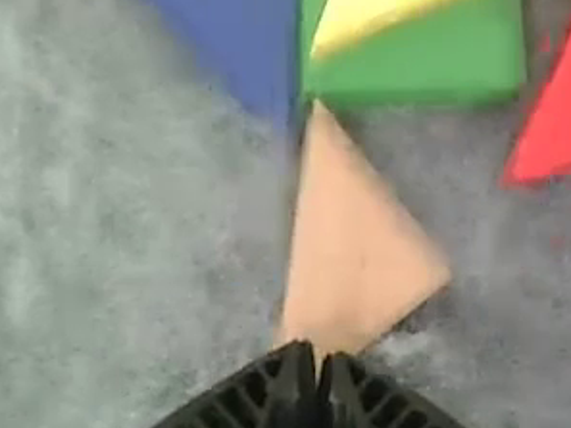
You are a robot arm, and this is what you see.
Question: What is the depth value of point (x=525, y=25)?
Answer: 146 mm

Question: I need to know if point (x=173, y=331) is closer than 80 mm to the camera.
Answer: no

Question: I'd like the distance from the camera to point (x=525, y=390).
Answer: 137 mm

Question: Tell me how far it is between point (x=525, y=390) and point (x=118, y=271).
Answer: 68 mm

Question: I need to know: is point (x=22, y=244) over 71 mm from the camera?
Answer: yes

